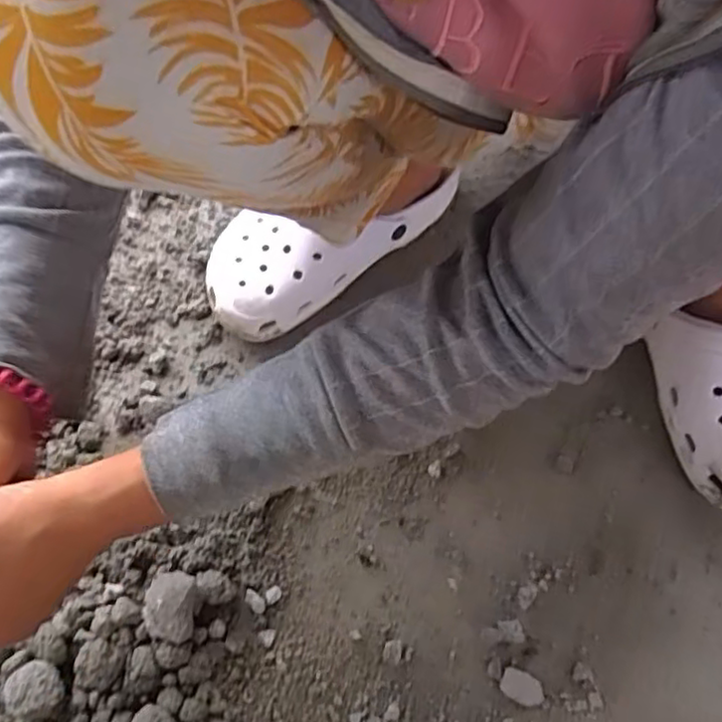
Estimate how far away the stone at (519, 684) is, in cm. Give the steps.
Endpoints: (500, 677), (544, 699)
True size ≈ 3.4 cm
Apparent size = √((544 - 500)² + (699 - 677)²) = 49 px
Focal length ≈ 660 px
Distance from the camera = focal length × true size / apparent size = 660 × 3.4 / 49 = 45.8 cm
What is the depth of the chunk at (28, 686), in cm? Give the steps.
Endpoints: (0, 691), (64, 691)
True size ≈ 4.2 cm
Apparent size = 64 - 0 = 64 px
Distance from the camera = focal length × true size / apparent size = 660 × 4.2 / 64 = 43.3 cm
